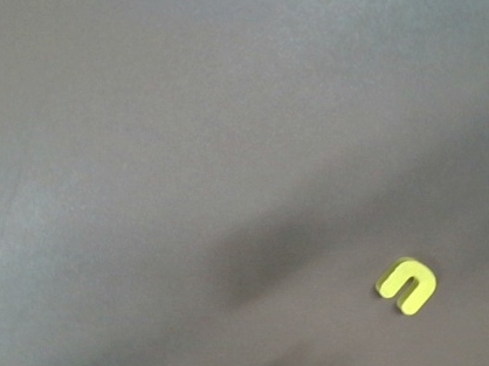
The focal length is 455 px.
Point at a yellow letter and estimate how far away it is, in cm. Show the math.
Pixel: (423, 277)
Edges: (388, 268), (427, 300)
Size in pixels = sqrt((427 - 388)^2 + (300 - 268)^2) = 50 px
Actual size: about 2.5 cm
Distance from the camera = focal length * actual size / size in pixels = 455 * 2.5 / 50 = 22.8 cm
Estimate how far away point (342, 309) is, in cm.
22.9
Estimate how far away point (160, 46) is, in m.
0.204
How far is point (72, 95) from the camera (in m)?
0.207
